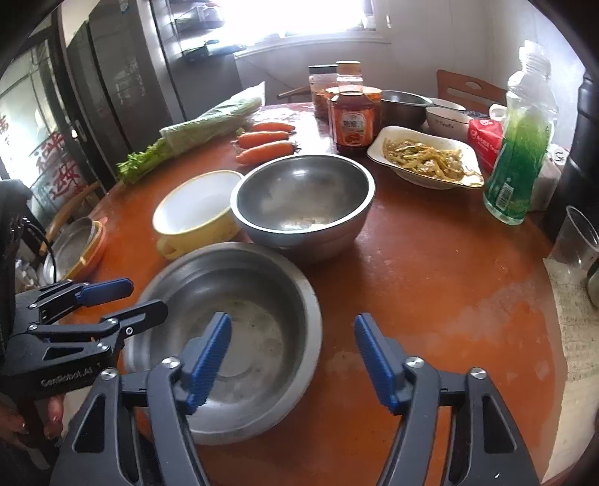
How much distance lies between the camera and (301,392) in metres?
0.10

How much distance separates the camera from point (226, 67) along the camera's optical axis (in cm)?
97.2

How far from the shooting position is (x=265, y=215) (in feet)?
0.70

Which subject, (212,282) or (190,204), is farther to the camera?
(190,204)

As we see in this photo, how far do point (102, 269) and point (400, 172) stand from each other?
0.44 meters

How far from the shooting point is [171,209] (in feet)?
0.81

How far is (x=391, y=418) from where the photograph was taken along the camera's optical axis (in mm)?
115

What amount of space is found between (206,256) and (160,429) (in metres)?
0.15

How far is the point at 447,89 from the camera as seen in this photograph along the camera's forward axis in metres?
0.68

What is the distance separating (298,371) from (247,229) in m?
0.10

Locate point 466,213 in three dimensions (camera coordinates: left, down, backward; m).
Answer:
(-0.208, -0.051, -0.221)

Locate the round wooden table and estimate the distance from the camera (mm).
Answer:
(431, 280), 177 mm

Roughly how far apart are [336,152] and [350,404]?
1.150 ft

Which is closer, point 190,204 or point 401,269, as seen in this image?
point 401,269

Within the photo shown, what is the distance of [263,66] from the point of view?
1045 mm

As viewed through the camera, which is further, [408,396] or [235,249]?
[235,249]

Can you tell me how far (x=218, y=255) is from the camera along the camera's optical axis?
0.584 feet

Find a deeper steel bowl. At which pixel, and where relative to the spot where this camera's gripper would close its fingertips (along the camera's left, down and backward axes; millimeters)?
(303, 202), offset (-7, -87, -87)

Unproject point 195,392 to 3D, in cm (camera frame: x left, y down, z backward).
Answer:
(3.6, 4.9, -6.6)
